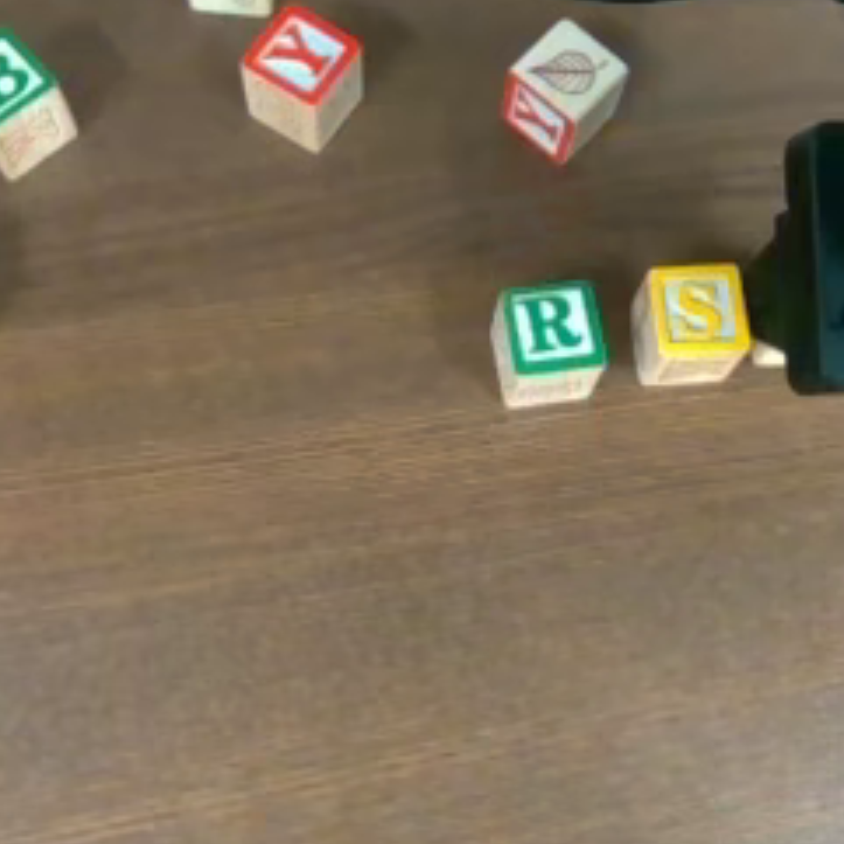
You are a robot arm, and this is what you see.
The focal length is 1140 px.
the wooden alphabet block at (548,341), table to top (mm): 30
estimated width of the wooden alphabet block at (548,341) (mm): 34
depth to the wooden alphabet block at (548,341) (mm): 359
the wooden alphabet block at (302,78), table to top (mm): 31
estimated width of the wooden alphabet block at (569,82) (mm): 40
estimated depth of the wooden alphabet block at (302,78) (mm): 375
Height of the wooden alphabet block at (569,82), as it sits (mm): 31
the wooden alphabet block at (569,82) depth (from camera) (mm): 383
